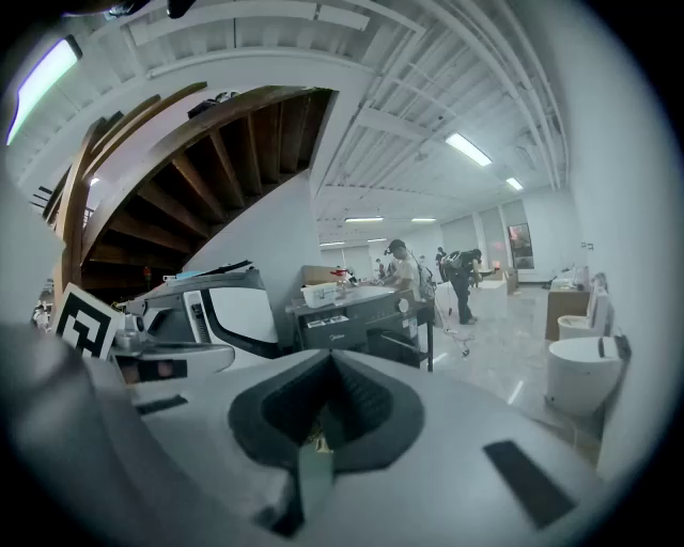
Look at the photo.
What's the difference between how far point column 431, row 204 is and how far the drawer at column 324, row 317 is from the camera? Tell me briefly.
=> That's about 10.8 ft.
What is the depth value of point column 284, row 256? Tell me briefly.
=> 6.3 ft from the camera.
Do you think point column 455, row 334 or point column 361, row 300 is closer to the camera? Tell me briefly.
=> The closer one is point column 361, row 300.
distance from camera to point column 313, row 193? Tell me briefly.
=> Its depth is about 8.0 ft.
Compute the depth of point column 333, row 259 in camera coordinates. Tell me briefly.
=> 14.4 ft, roughly.
